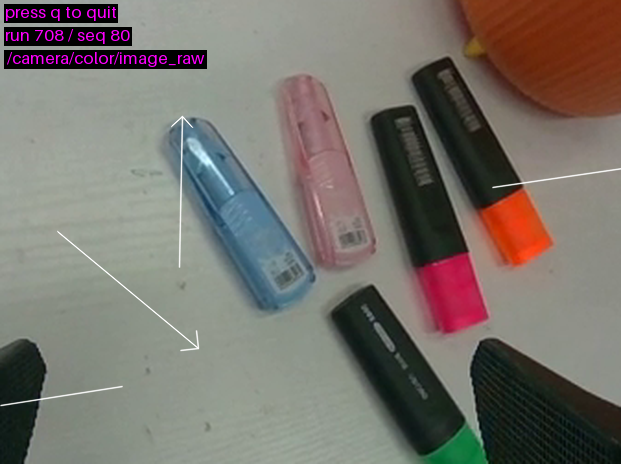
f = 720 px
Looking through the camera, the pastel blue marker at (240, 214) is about 11.3 inches away.
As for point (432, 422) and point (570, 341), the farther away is point (570, 341).
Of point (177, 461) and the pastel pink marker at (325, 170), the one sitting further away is the pastel pink marker at (325, 170).
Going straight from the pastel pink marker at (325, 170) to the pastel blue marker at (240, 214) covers 1.8 inches.
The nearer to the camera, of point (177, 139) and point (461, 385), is point (177, 139).
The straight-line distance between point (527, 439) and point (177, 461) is 7.1 inches.
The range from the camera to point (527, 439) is 4.6 inches.
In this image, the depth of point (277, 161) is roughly 12.3 inches.
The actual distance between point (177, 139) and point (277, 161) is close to 1.9 inches.
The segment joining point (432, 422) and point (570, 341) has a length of 4.1 inches.
